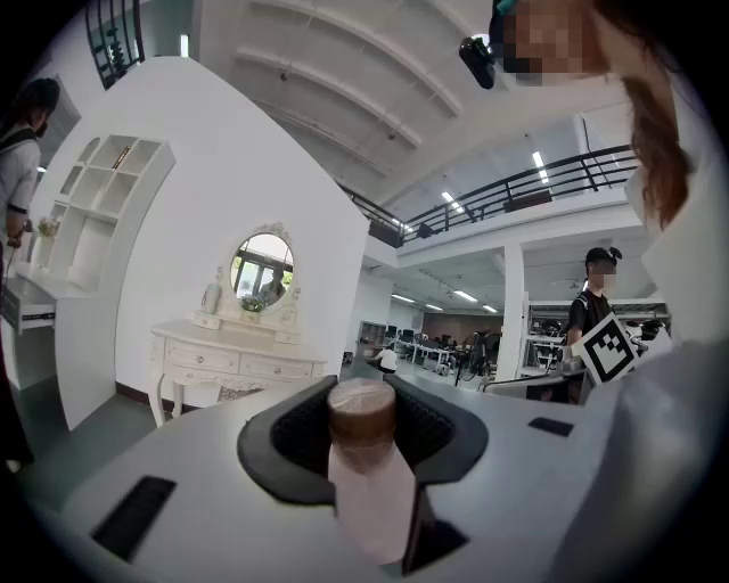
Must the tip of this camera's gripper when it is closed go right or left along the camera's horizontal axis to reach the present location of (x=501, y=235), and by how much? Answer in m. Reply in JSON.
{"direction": "right", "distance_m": 1.949}

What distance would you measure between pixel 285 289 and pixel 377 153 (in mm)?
5286

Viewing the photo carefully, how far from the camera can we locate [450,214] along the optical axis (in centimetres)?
316.1

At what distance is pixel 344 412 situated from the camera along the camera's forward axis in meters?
0.075

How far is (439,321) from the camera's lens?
18.564 feet

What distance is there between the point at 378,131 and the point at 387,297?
15.798ft

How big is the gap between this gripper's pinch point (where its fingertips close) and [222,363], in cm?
95.3

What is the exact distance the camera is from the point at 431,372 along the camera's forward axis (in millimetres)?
5138

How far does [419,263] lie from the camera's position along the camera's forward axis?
10.785 feet

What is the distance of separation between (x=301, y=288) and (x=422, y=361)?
589.0cm

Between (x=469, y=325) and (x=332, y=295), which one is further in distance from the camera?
(x=469, y=325)

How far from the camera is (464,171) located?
12.552ft

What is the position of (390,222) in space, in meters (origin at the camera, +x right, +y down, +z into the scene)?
(0.641, -1.686, 3.998)

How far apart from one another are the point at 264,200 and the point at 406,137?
4.625 m

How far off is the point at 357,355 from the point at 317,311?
3.779m

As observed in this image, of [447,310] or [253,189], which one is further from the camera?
[447,310]

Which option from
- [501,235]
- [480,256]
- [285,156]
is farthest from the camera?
[480,256]

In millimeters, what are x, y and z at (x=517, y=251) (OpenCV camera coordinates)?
(2029, -535, 1792)

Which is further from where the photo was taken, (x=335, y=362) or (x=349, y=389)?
(x=335, y=362)

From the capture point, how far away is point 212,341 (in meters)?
0.716

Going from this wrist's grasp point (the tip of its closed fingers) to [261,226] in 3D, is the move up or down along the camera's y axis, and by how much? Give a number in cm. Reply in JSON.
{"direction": "up", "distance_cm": 54.3}

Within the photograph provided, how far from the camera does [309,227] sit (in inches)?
52.84

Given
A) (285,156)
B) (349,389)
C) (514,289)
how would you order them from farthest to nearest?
(514,289), (285,156), (349,389)

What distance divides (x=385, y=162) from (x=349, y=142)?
1261mm

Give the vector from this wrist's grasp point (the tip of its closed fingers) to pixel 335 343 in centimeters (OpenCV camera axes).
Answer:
(-25.5, 39.9, 134.0)

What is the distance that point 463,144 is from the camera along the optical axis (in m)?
2.903

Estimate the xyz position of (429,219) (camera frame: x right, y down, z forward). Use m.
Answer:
(1.448, -1.588, 3.466)
